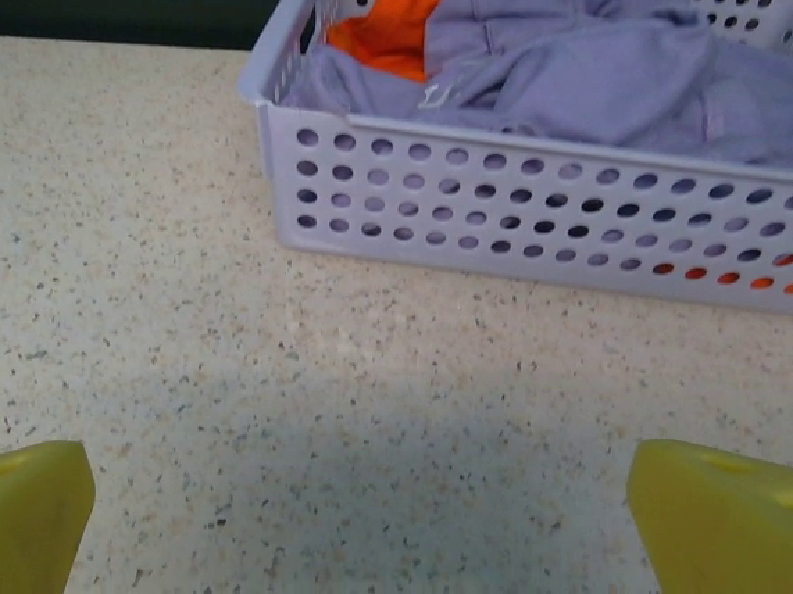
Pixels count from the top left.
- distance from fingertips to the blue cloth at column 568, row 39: 8.4 in
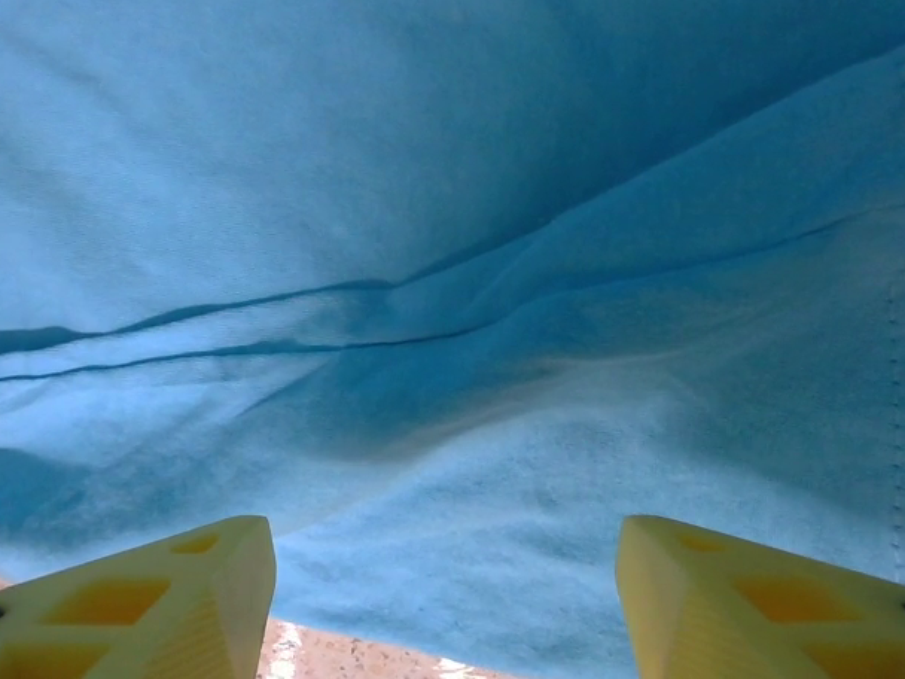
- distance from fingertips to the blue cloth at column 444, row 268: 2.1 in
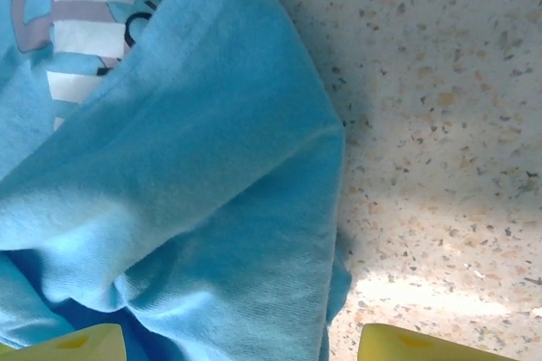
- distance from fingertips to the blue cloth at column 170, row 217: 1.5 in
